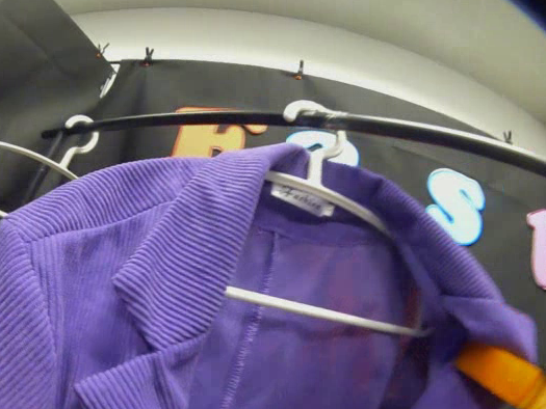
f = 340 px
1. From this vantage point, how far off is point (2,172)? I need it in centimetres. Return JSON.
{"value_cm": 66.6}
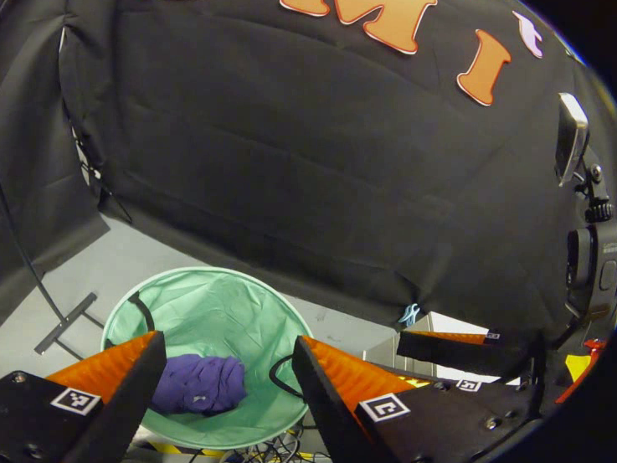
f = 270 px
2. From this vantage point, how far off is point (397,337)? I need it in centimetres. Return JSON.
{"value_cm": 63.5}
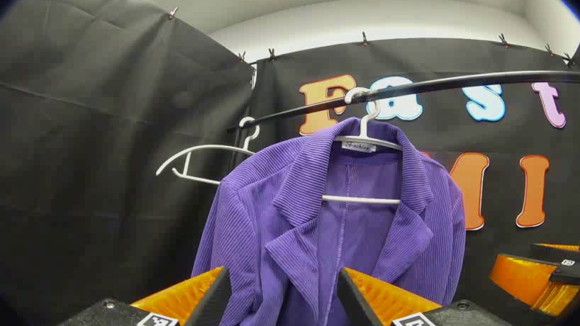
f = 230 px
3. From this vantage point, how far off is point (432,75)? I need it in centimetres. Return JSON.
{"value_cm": 74.0}
